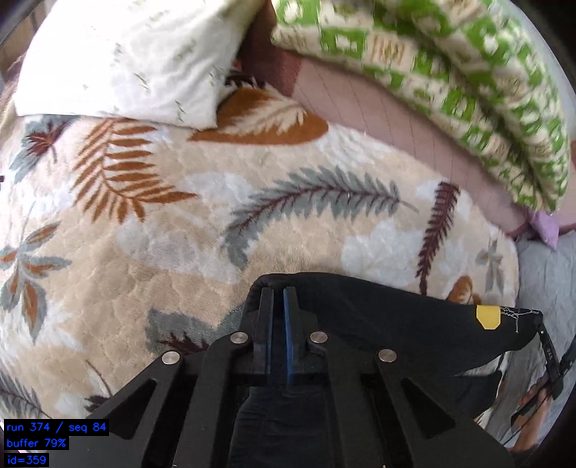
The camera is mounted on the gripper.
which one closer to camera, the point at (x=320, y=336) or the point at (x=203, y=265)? That's the point at (x=320, y=336).
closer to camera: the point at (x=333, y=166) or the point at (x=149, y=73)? Going with the point at (x=149, y=73).
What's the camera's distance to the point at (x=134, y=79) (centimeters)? It's 14.7 cm away.
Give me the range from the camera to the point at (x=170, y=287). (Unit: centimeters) It's about 17.3 cm away.
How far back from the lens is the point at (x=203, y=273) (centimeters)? I'd estimate 18.4 cm.
